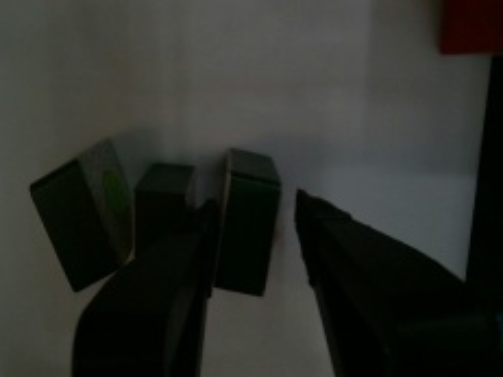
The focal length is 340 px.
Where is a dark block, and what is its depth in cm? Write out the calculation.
Location: (251, 184)
Edge pixels: (223, 220), (272, 225)
Apparent size = √((272 − 223)² + (225 − 220)²) = 49 px
Real size ≈ 1.9 cm
Distance from the camera = focal length × real size / apparent size = 340 × 1.9 / 49 = 13.2 cm
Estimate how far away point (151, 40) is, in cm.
14.8
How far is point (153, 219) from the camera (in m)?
0.13
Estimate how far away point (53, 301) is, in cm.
17.3
